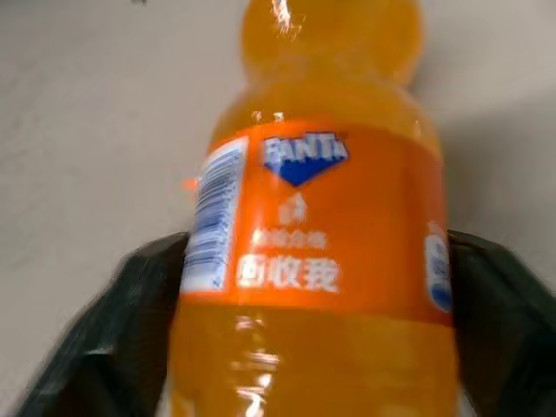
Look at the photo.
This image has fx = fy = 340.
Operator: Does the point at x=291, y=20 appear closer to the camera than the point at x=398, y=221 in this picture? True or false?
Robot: false
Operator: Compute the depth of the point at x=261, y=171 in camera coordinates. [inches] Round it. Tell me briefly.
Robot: 3 in, roughly.
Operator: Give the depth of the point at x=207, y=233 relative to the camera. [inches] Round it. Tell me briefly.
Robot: Close to 3 in.
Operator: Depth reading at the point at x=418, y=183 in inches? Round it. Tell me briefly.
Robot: Around 3 in.
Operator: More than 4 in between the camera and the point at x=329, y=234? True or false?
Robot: false
